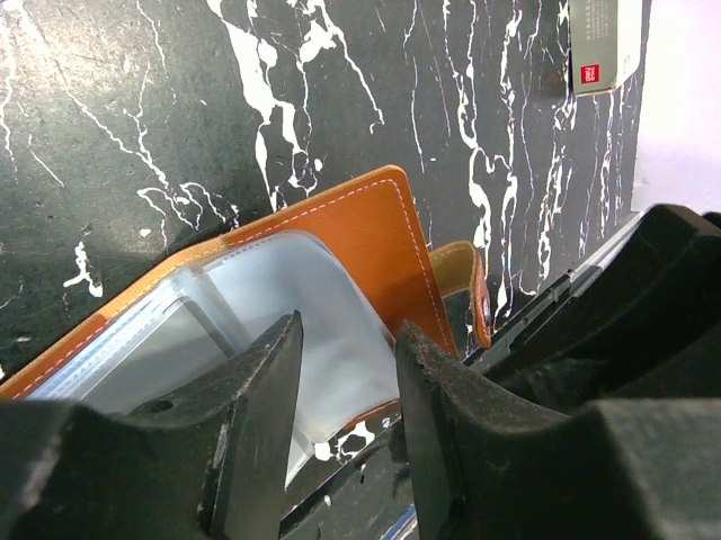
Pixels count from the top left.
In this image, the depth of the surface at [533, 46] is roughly 29 cm.
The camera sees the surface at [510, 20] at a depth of 26 cm.
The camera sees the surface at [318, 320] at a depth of 15 cm.
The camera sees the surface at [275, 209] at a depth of 16 cm.
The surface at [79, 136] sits 11 cm from the camera.
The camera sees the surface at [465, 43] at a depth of 23 cm.
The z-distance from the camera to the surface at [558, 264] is 39 cm.
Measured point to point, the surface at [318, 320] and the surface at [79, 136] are 9 cm apart.
